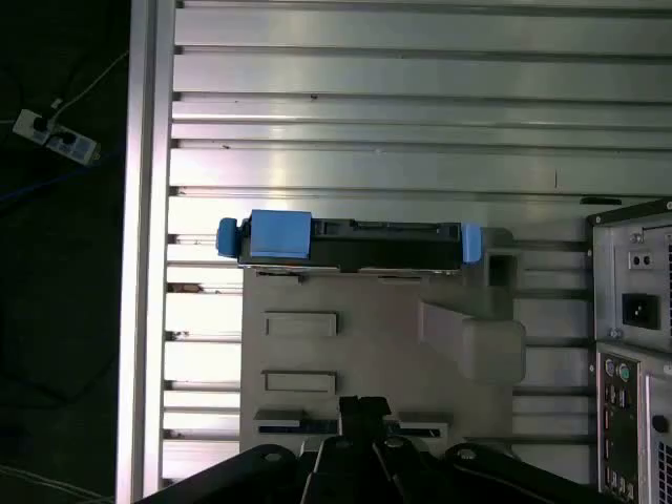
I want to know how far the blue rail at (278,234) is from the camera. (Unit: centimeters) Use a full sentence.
The blue rail at (278,234) appears at a camera distance of 18.3 cm.
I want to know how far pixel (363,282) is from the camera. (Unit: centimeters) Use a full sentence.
Pixel (363,282) appears at a camera distance of 33.2 cm.
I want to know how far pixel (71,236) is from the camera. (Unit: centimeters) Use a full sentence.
Pixel (71,236) appears at a camera distance of 116.5 cm.
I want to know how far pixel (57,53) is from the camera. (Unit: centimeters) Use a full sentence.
Pixel (57,53) appears at a camera distance of 118.3 cm.
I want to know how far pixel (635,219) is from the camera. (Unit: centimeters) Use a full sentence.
Pixel (635,219) appears at a camera distance of 29.8 cm.
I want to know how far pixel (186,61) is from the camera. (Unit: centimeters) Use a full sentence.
Pixel (186,61) appears at a camera distance of 34.7 cm.
